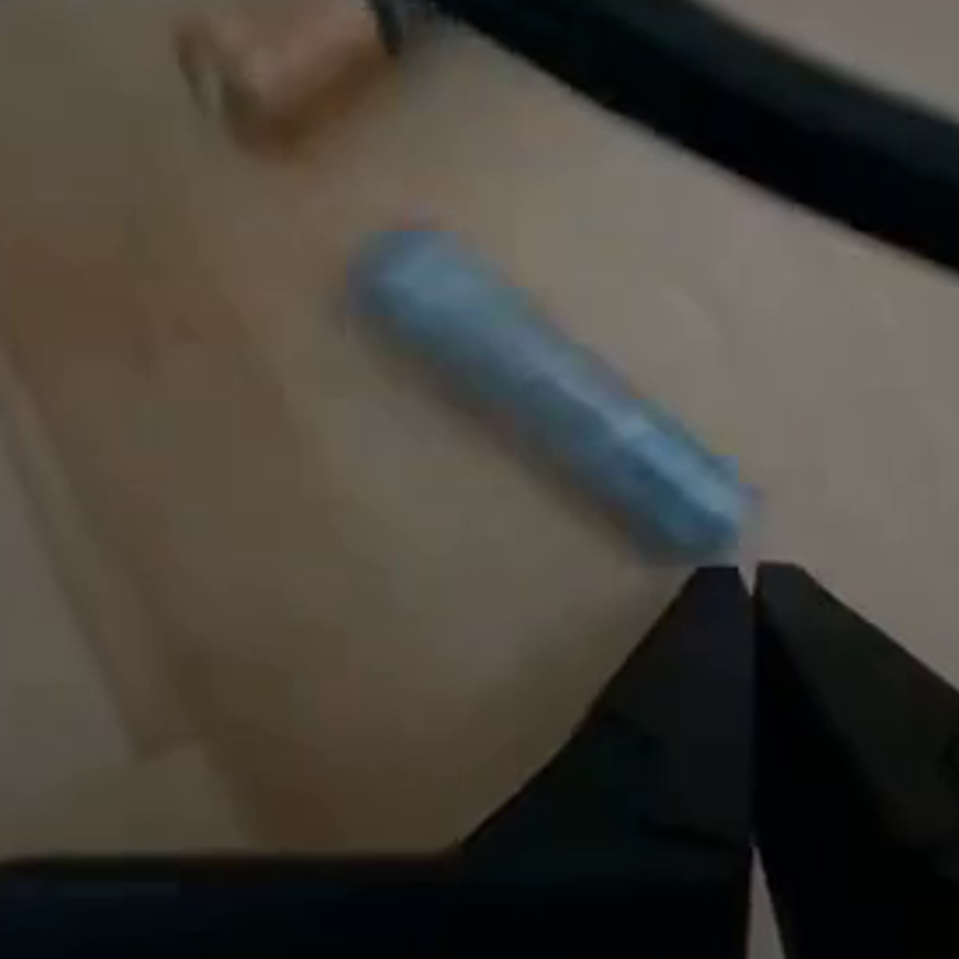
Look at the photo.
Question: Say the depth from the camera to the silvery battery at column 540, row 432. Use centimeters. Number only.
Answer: 11.1

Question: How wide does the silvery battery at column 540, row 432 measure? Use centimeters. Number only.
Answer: 1.0

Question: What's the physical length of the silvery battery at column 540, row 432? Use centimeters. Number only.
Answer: 4.7

